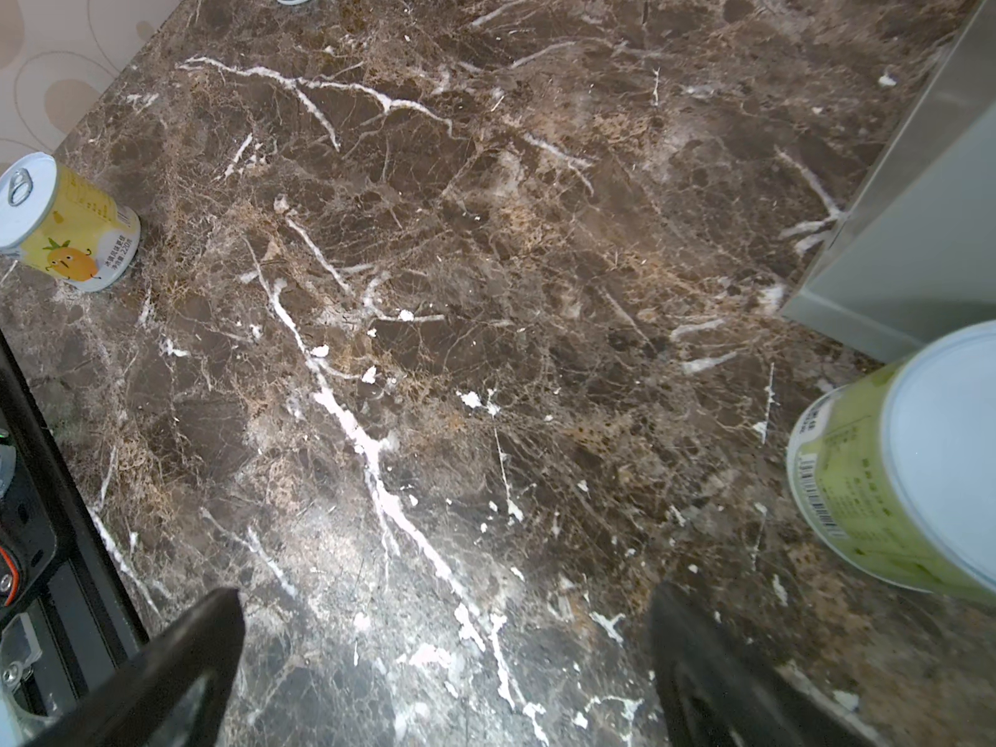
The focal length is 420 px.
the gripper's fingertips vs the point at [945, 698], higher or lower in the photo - higher
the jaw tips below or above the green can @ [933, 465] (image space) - below
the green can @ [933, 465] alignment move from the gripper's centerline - 13.8 cm right; 1.2 cm up
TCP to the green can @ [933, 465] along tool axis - 2.9 cm
